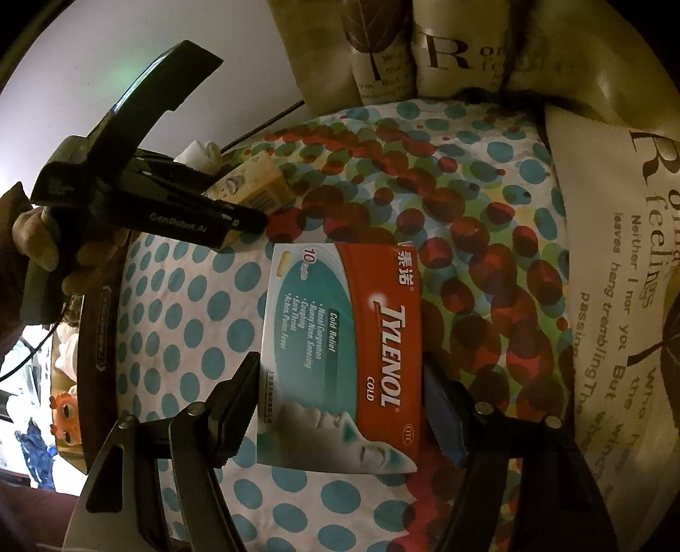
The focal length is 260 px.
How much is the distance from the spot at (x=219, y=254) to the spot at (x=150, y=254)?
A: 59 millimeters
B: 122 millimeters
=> B
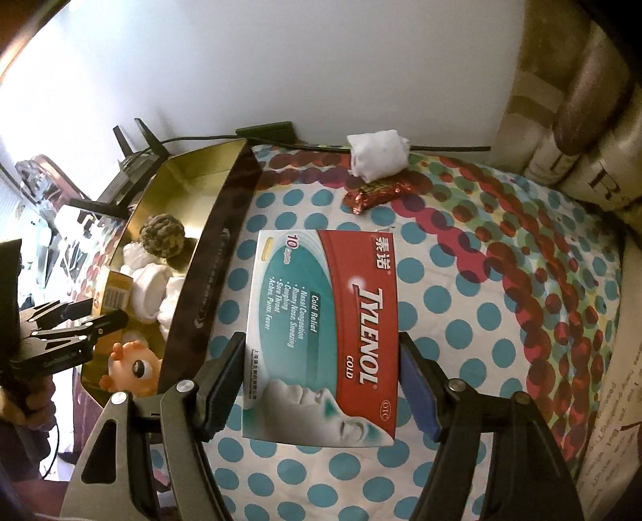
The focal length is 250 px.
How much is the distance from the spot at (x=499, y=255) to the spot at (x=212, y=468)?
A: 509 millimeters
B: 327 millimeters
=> B
